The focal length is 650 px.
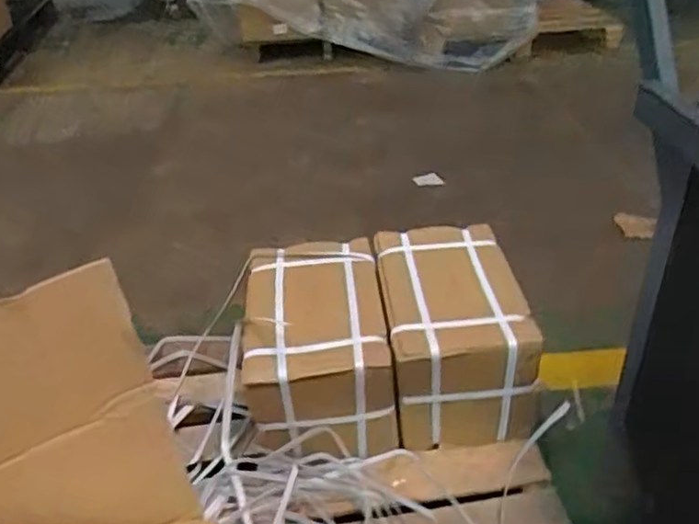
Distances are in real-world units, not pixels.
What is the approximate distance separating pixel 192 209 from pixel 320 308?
1010 mm

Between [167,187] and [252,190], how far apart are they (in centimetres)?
29.0

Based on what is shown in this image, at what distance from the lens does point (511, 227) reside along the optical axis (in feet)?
6.570

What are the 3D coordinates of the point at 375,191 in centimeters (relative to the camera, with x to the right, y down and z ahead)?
(8.5, -22.6, 207.0)

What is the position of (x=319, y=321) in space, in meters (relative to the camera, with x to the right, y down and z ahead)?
(-0.049, 0.098, 1.068)

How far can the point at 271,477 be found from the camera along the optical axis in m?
0.918

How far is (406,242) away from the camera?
110.3 centimetres

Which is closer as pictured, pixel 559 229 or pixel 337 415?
pixel 337 415

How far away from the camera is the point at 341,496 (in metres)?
0.915

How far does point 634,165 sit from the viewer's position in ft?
5.931

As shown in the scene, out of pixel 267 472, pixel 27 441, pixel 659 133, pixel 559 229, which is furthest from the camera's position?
pixel 559 229

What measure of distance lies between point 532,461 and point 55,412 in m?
0.770

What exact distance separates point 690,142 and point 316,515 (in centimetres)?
67.6

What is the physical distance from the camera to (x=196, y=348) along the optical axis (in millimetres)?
1198

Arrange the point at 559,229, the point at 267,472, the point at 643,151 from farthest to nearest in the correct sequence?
the point at 559,229, the point at 643,151, the point at 267,472

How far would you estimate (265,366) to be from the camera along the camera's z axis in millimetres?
936

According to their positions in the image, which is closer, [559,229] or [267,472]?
[267,472]

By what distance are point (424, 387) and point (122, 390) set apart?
1.896 feet

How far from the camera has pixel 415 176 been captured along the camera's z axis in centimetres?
200.8

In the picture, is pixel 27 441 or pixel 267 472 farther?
pixel 267 472

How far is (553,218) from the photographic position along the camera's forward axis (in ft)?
6.436

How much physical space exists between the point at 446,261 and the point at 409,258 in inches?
2.55

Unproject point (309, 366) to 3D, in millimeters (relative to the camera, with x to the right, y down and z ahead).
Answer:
(-55, 144, 895)
